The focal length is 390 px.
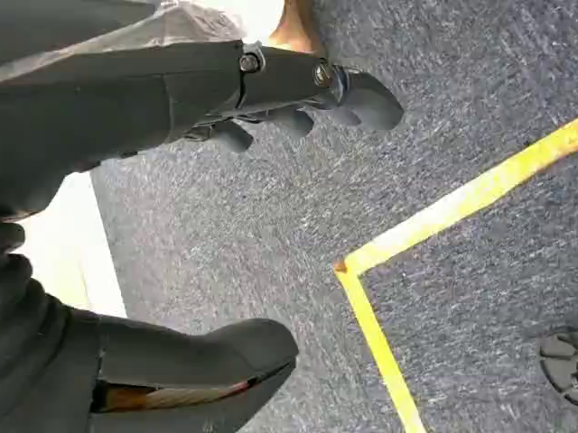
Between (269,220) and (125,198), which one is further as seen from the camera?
(125,198)

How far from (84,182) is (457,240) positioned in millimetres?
1383

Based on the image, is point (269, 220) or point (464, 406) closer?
point (464, 406)

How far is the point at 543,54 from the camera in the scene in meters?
0.48

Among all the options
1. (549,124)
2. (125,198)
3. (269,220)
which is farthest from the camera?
(125,198)

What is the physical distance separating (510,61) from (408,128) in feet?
0.53

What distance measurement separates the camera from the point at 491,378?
1.834 ft

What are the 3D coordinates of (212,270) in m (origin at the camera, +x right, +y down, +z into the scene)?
(-0.198, 0.140, 1.007)

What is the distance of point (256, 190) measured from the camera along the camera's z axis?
0.87 m

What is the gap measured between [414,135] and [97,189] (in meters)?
1.25

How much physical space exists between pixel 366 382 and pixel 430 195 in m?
0.37

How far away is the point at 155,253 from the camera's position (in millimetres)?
1196

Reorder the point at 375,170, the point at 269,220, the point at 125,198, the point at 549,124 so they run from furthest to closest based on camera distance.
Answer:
1. the point at 125,198
2. the point at 269,220
3. the point at 375,170
4. the point at 549,124

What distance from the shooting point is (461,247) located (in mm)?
574

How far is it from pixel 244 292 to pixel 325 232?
0.967 feet

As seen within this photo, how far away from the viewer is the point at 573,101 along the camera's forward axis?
0.47 m

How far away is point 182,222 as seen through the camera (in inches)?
42.53

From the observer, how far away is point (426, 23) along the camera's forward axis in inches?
22.91

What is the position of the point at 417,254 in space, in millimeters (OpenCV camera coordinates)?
(208, 62, 624)

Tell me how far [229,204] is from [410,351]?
52.1 cm

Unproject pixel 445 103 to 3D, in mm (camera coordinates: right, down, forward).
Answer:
(233, -168, 573)

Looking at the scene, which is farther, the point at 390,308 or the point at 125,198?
the point at 125,198

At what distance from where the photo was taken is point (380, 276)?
0.67 meters
